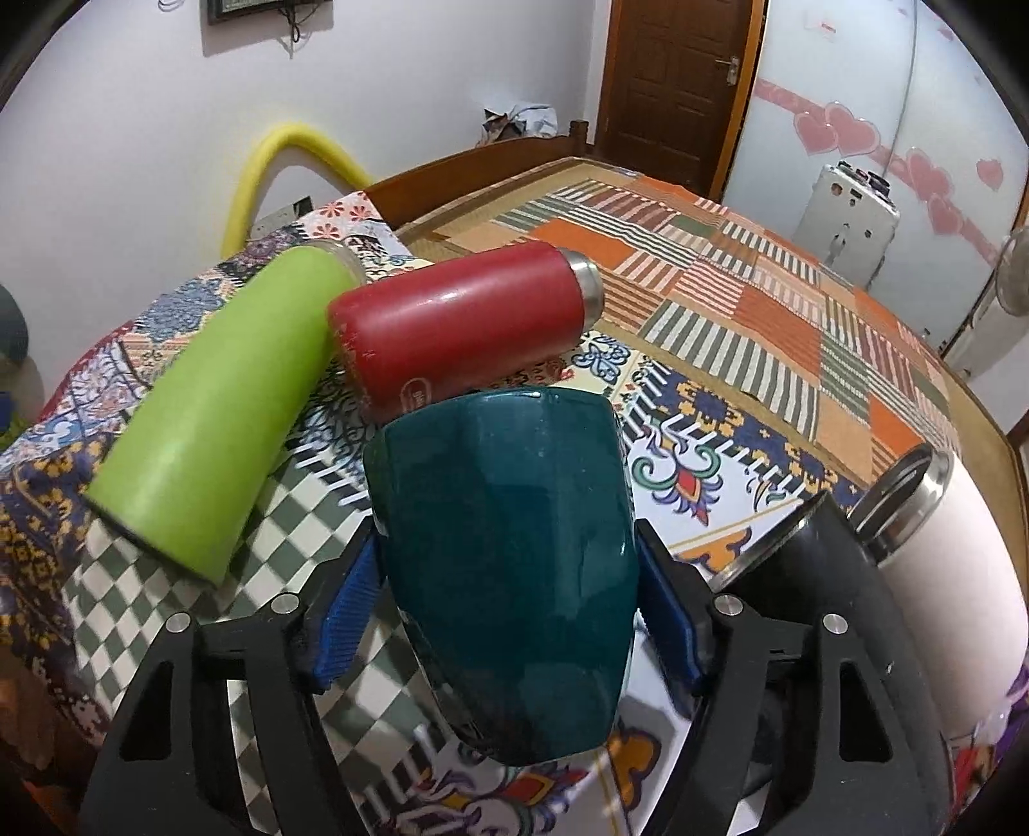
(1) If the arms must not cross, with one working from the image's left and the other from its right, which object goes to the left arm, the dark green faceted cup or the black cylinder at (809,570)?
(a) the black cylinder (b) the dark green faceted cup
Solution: b
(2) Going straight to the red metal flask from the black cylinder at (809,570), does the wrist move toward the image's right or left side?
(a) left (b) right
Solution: a
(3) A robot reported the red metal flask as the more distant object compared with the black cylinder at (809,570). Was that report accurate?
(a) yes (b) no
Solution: a
